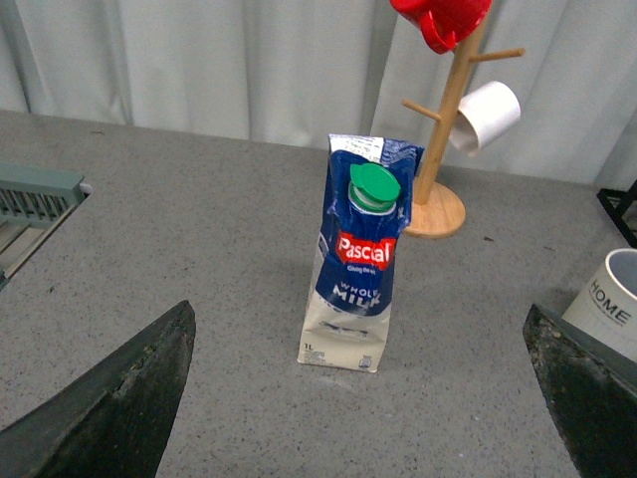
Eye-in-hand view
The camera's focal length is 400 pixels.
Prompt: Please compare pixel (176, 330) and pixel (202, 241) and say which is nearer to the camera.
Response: Between pixel (176, 330) and pixel (202, 241), the one more in the foreground is pixel (176, 330).

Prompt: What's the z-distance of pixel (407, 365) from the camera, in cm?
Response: As far as I can tell, pixel (407, 365) is 37.7cm from the camera.

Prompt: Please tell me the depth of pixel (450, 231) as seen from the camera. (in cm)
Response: In camera coordinates, pixel (450, 231) has a depth of 52.3cm.

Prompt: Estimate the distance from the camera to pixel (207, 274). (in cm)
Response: The scene depth at pixel (207, 274) is 44.3cm.

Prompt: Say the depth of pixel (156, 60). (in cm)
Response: Pixel (156, 60) appears at a camera distance of 60.6cm.

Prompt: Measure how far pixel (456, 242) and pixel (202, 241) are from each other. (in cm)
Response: The vector from pixel (456, 242) to pixel (202, 241) has a length of 32.3cm.

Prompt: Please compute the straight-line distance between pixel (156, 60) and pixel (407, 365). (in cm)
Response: The 3D distance between pixel (156, 60) and pixel (407, 365) comes to 56.8cm.

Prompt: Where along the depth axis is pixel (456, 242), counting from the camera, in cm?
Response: As far as I can tell, pixel (456, 242) is 52.0cm from the camera.

